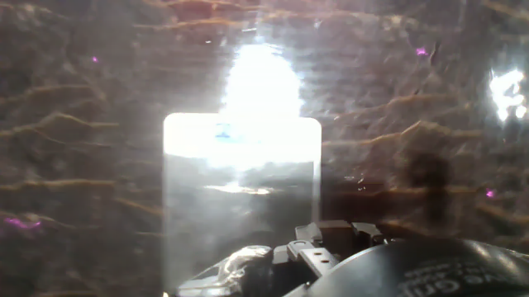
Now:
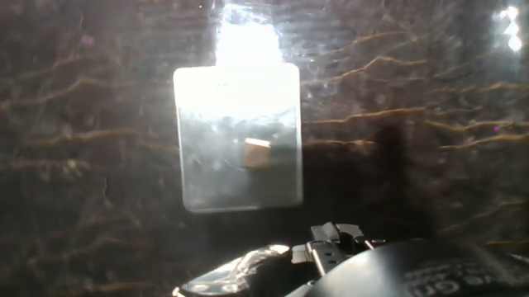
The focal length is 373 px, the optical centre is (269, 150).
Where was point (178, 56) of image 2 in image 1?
[175, 97]
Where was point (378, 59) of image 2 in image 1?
[420, 125]
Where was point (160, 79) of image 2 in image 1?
[151, 122]
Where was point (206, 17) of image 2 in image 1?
[214, 55]
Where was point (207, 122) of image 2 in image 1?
[201, 181]
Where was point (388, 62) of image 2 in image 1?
[431, 129]
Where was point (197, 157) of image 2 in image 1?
[183, 222]
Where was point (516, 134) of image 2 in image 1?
out of view
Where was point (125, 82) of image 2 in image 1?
[107, 123]
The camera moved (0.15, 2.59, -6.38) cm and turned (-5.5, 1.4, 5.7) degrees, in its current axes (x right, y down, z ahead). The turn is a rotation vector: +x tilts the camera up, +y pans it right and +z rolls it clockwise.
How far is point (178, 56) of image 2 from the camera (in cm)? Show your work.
Same point in image 1: (175, 97)
Lens distortion: small
With the camera's turn undone = (175, 97) rotated by (5.5, -1.4, -5.7) degrees = (157, 70)
Shift in x = 157 - 178 = -21 px
Pixels from centre = 157 - 269 = -112 px
Depth = (focal length · move right - pixels from centre · move ahead) / shift = (373 · 0.15 - (-112) · (-6.38)) / (-21) = (55.95 - 714.56) / (-21) = -658.61 / (-21) = 31.4 cm
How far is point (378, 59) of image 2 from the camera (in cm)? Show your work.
Same point in image 1: (420, 125)
Lens distortion: small
With the camera's turn undone = (420, 125) rotated by (5.5, -1.4, -5.7) degrees = (406, 75)
Shift in x = 406 - 378 = 28 px
Pixels from centre = 406 - 269 = 137 px
Depth = (focal length · move right - pixels from centre · move ahead) / shift = (373 · 0.15 - 137 · (-6.38)) / 28 = (55.95 - (-874.06)) / 28 = 930.01 / 28 = 33.2 cm
